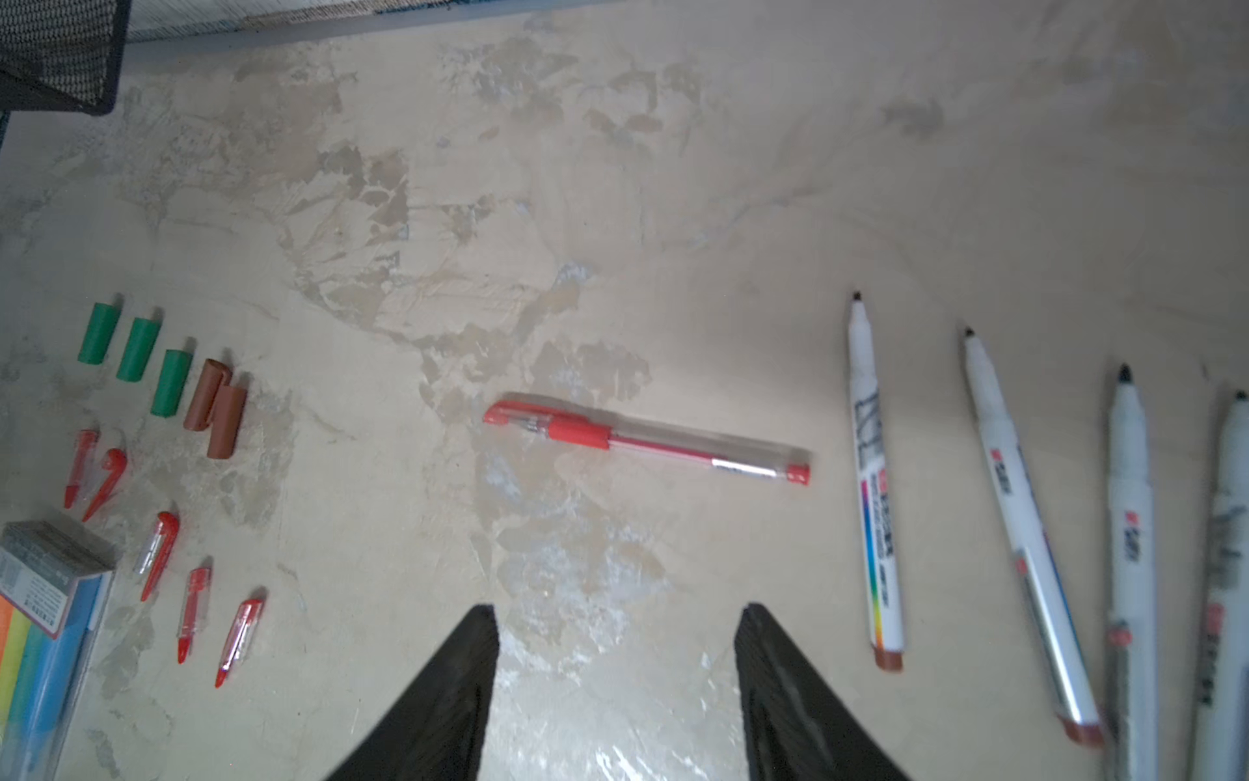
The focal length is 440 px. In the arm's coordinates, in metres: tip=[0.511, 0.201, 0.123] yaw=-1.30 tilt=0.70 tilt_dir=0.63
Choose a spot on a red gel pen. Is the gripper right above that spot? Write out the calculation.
Red gel pen: at (201, 576)
Going straight down, the gripper lands at: (684, 556)
Offset right in the picture ~ -0.290 m
Offset up in the picture ~ -0.027 m
Picture right, in the arm's axes = (cos(yaw), sin(yaw)) = (cos(-1.30), sin(-1.30)) = (0.267, -0.964)
Picture up, in the arm's axes = (-sin(yaw), cos(yaw)) = (0.964, 0.267)
Move = offset right * picture right + offset up * picture up = -0.290 * (0.267, -0.964) + (-0.027) * (0.964, 0.267) = (-0.103, 0.272) m
Target = tip + move = (0.511, 0.201) + (-0.103, 0.272) = (0.408, 0.473) m
Length of the move = sqrt((-0.103)**2 + 0.272**2) = 0.291 m
Lined up (within 0.02 m)? 0.291 >= 0.02, so no
